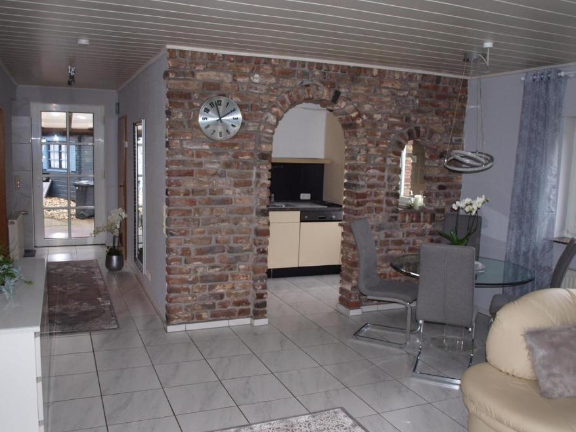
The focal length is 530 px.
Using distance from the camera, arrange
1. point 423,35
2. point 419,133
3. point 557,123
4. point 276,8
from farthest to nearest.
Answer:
point 419,133 > point 557,123 > point 423,35 > point 276,8

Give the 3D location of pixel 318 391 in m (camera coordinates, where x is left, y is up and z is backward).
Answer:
(-0.20, -1.18, -3.58)

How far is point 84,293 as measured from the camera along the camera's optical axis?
18.9ft

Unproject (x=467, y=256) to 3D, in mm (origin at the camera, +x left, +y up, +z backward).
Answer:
(-1223, -276, -3636)

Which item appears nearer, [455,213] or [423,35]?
[423,35]

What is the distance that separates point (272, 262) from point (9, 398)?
4276 millimetres

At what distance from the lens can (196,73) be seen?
4.40m

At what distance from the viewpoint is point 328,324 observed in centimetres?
499

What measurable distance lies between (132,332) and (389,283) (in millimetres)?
2269

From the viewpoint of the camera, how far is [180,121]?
4.42 m

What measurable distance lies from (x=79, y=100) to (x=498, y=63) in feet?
20.1

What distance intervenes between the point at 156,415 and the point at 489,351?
198 centimetres

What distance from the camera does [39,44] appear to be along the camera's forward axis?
4386 mm

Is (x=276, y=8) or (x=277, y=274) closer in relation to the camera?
(x=276, y=8)

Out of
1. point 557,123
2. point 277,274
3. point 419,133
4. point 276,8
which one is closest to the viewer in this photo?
point 276,8

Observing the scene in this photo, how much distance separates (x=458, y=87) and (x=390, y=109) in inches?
33.3

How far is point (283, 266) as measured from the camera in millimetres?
6669

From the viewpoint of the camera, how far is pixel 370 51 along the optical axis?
4.29m

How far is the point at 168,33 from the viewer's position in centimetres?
385

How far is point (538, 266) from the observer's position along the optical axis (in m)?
4.64

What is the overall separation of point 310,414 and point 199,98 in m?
2.64

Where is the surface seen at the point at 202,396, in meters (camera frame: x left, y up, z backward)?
(0.55, -1.17, -3.45)

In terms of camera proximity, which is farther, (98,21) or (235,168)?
(235,168)
